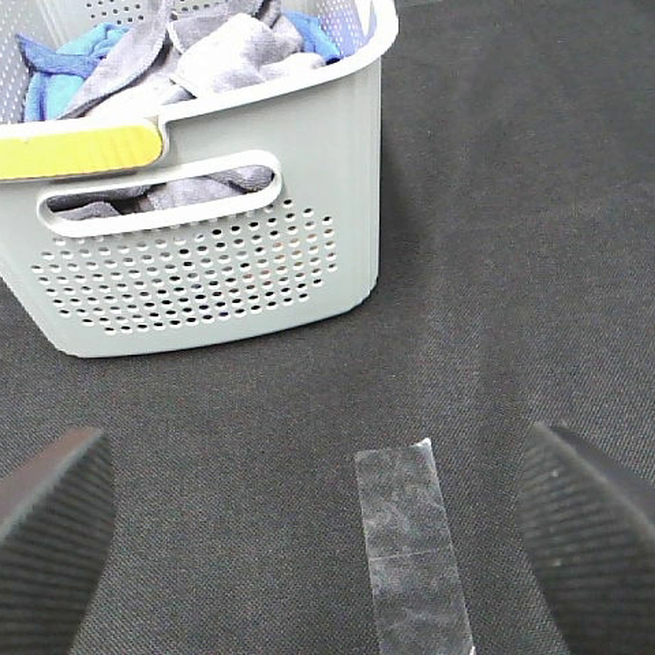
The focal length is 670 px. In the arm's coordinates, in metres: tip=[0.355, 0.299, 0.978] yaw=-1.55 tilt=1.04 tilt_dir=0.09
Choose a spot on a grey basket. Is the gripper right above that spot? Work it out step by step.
Grey basket: at (210, 273)
Spot straight below the gripper: below the picture
Error right in the picture: about -0.078 m
Error up in the picture: about 0.207 m
Picture right, in the arm's axes = (cos(yaw), sin(yaw)) = (cos(-1.55), sin(-1.55)) = (0.021, -1.000)
Picture up, in the arm's axes = (-sin(yaw), cos(yaw)) = (1.000, 0.021)
Move = error right * picture right + error up * picture up = -0.078 * (0.021, -1.000) + 0.207 * (1.000, 0.021) = (0.205, 0.082) m
New position = tip + move = (0.355, 0.299) + (0.205, 0.082) = (0.560, 0.381) m
Length of the move = sqrt(0.205^2 + 0.082^2) = 0.221 m
Lined up (within 0.02 m)? 0.221 >= 0.02, so no
